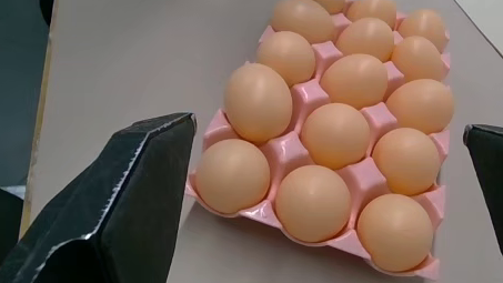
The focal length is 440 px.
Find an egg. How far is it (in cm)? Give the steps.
Location: (313, 202)
Endpoints: (312, 165), (312, 242)
Size in the image = 242 - 165 = 77 px
Actual size ≈ 3.8 cm
Distance from the camera = focal length * actual size / size in the image = 440 * 3.8 / 77 = 21.7 cm
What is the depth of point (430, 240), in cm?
22.7
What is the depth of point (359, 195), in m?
0.241
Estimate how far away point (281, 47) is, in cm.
28.6
